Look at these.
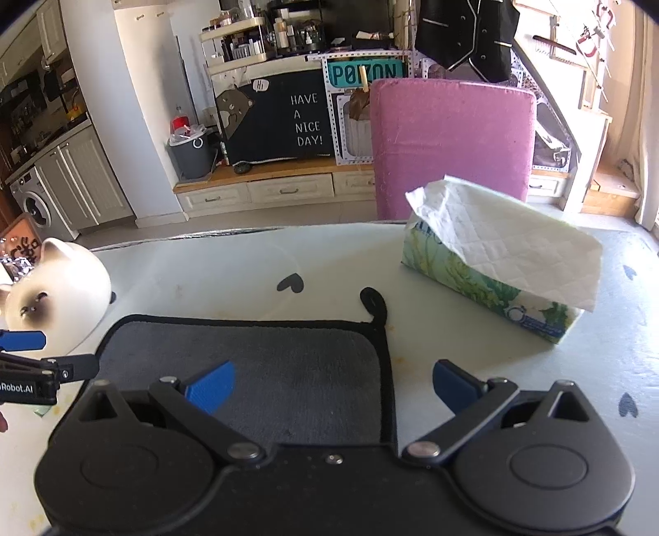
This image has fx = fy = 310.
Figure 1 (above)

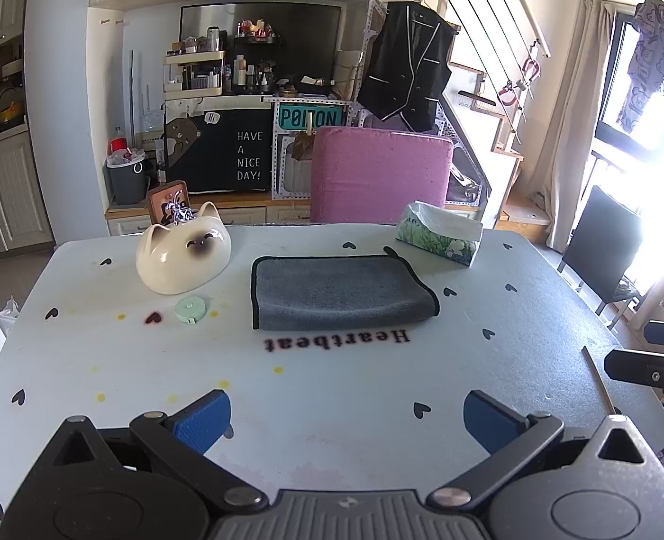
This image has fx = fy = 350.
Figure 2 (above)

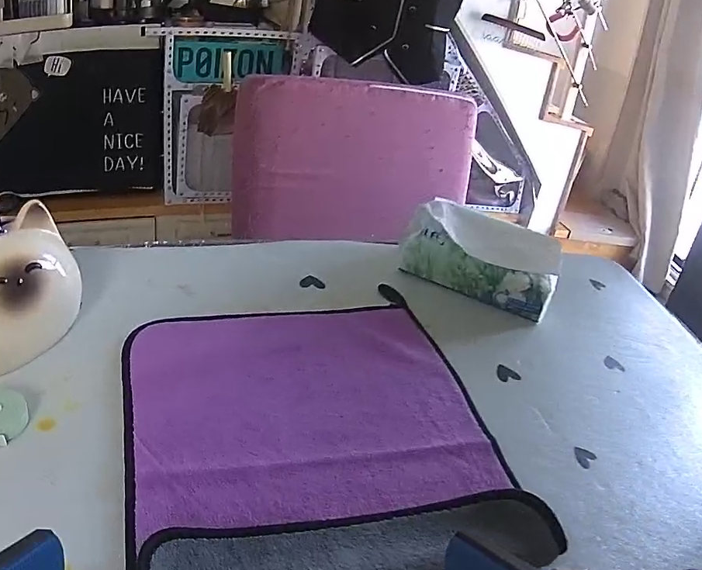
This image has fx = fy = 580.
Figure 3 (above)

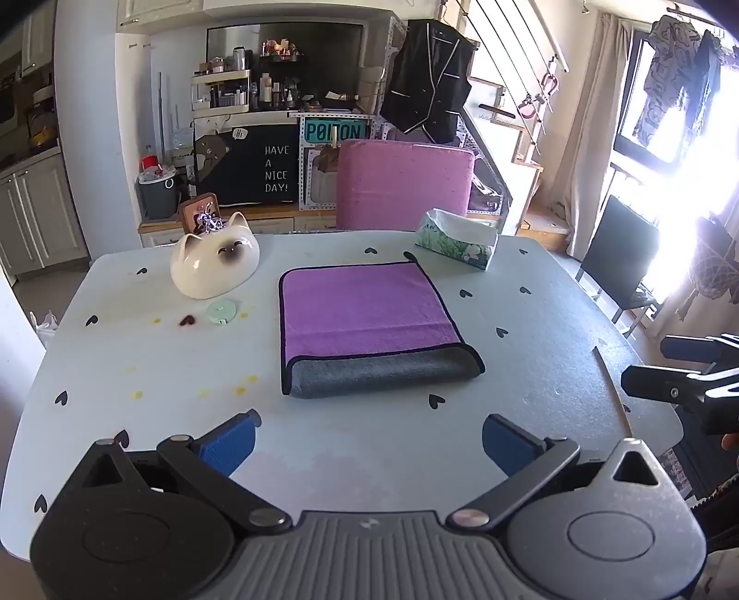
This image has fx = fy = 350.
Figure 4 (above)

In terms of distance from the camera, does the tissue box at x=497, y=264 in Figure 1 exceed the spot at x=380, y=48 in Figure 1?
No.
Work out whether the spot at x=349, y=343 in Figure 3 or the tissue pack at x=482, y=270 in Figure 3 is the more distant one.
The tissue pack at x=482, y=270 in Figure 3.
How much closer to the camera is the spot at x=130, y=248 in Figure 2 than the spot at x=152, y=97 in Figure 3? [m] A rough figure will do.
1.02 metres.
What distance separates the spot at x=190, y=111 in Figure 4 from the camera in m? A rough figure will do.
1.67 metres.
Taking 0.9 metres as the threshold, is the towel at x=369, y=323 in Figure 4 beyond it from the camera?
No.
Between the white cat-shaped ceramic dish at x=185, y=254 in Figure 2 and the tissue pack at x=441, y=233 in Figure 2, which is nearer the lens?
The white cat-shaped ceramic dish.
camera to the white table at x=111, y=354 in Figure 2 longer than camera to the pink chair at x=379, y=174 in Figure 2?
No.
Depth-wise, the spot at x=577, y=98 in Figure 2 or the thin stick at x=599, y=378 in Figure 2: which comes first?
The thin stick at x=599, y=378 in Figure 2.
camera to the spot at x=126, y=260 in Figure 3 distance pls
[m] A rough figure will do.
0.60 metres.
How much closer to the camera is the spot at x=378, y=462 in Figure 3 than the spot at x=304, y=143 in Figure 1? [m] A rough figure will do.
1.07 metres.
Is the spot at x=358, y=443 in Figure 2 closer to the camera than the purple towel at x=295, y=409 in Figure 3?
Yes.
